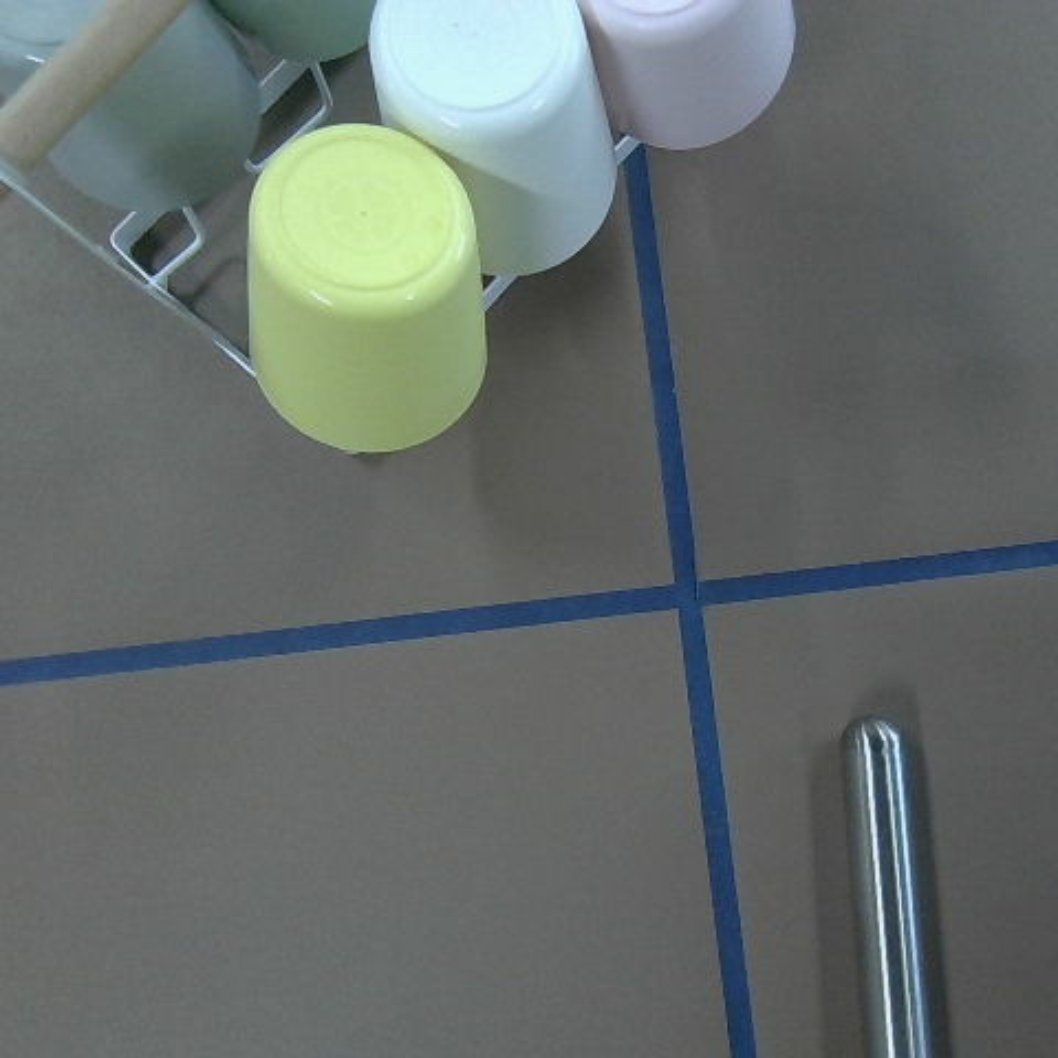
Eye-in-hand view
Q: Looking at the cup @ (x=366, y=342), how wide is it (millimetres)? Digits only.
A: 61
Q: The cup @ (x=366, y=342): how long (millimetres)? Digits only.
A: 96
